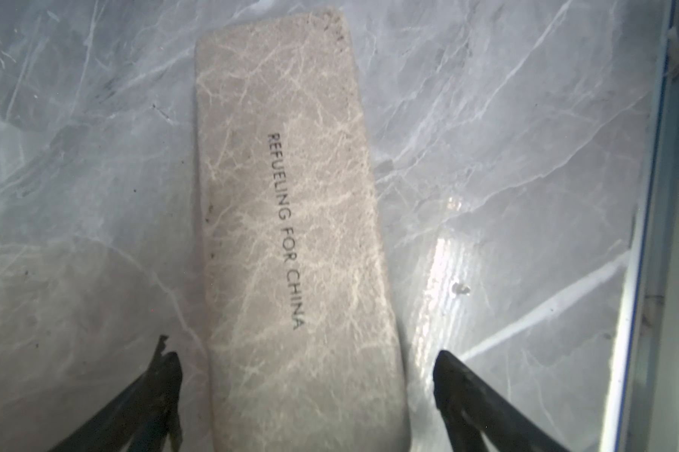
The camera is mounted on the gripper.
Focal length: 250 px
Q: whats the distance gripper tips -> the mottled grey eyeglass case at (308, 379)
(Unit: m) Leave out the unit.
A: 0.008
